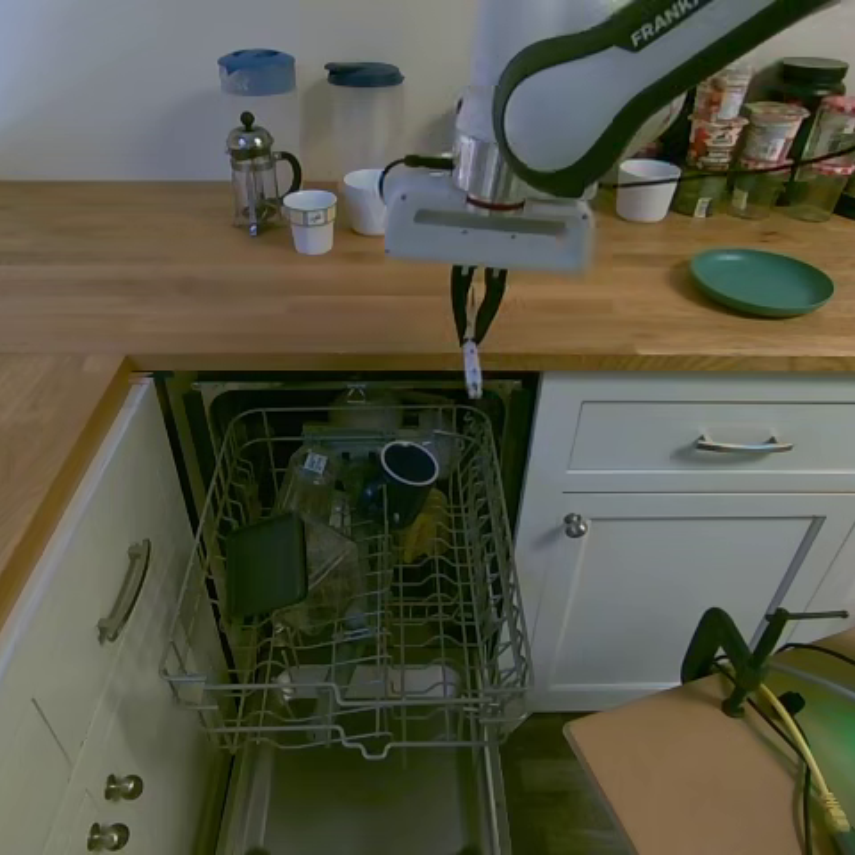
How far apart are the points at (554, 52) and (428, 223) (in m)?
0.227
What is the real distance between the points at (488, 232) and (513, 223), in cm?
2.4
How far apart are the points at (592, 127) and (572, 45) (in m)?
0.051
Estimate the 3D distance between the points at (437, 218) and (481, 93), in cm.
11.9
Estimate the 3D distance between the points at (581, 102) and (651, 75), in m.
0.043
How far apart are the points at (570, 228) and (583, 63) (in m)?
0.226
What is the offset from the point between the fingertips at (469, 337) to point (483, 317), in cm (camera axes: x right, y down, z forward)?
1.2, -1.7, -2.9
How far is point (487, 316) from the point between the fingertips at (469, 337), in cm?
3.8
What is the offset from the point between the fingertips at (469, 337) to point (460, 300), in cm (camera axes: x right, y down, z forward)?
-1.4, -3.3, -4.1
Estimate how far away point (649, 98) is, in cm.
44.0
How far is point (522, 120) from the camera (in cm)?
47.7
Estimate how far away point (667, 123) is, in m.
0.544
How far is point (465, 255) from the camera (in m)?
0.685
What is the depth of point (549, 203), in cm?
63.7
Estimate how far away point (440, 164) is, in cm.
64.1
